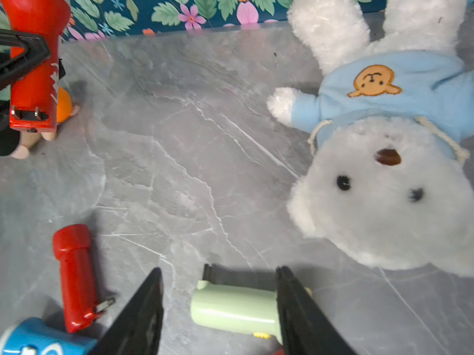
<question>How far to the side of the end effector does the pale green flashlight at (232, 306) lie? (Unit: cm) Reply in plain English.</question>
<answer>To be in line with the pale green flashlight at (232, 306), the fingertips should slide 2 centimeters to the right.</answer>
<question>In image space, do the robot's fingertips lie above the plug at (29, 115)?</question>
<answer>No.</answer>
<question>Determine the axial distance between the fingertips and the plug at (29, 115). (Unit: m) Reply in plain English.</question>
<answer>The along-axis distance from the fingertips to the plug at (29, 115) works out to 0.10 meters.</answer>
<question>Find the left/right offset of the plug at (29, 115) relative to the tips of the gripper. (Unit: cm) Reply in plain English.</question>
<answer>To line the gripper up with the plug at (29, 115), it needs to move 14 centimeters to the left.</answer>
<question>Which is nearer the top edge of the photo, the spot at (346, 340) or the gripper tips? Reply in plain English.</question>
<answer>The gripper tips are nearer the top of the photo than the spot at (346, 340).</answer>
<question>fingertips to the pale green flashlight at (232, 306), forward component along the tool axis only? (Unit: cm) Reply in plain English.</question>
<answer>Looking down the gripper's axis, the fingertips are behind the pale green flashlight at (232, 306) by 7 centimeters.</answer>
